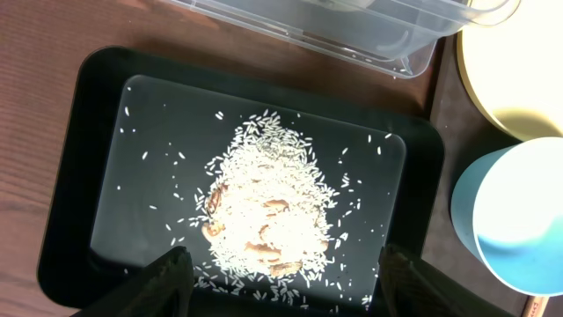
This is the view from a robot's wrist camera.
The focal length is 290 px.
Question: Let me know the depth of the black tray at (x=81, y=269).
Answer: around 23cm

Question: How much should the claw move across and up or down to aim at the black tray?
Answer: left 16cm, down 11cm

